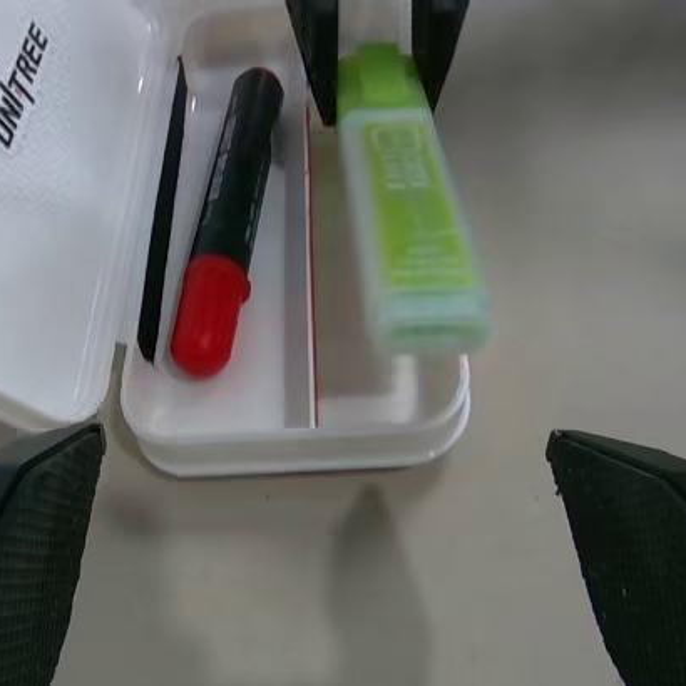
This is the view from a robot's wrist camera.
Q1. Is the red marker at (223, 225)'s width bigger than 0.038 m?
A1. No.

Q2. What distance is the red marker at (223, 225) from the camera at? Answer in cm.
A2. About 18.8 cm.

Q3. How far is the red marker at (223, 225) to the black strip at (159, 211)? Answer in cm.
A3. About 2.6 cm.

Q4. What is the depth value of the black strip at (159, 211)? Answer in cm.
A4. About 20.2 cm.

